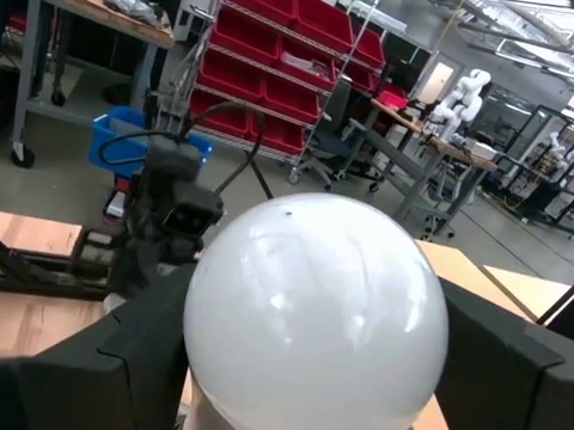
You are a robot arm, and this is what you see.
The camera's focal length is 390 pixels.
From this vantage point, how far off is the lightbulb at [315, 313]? About 0.07m
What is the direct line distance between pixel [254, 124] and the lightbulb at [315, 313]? About 3.47m
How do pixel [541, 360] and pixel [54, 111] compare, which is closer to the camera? Pixel [541, 360]
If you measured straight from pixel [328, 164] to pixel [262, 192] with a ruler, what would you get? About 0.99m
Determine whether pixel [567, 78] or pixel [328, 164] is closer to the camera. Pixel [328, 164]
